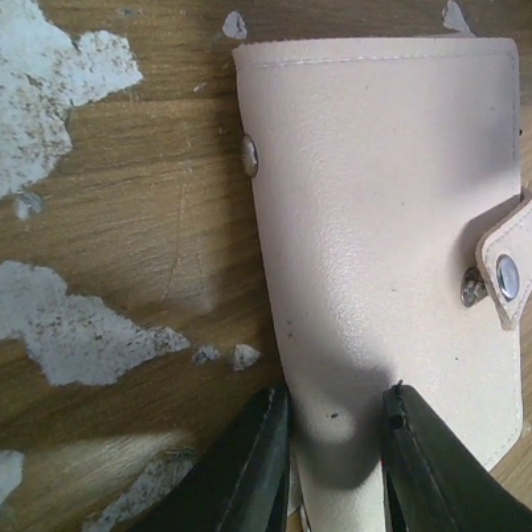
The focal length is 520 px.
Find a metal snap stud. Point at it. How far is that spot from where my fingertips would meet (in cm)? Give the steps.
Where the fingertips would meet: pixel (334, 419), depth ~ 9.5 cm
Metal snap stud: pixel (507, 270), depth ~ 11.2 cm
Ahead = object depth - fingertip depth = 11.2 - 9.5 = 1.7 cm
Right of the fingertips ~ 3.8 cm
Down from the fingertips ~ -2.6 cm
Distance = sqrt(ahead**2 + right**2 + down**2) = sqrt(1.7**2 + 3.8**2 + (-2.6)**2) = 4.9 cm
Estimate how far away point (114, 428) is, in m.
0.076
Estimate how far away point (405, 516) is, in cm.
7.4
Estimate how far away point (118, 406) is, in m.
0.076
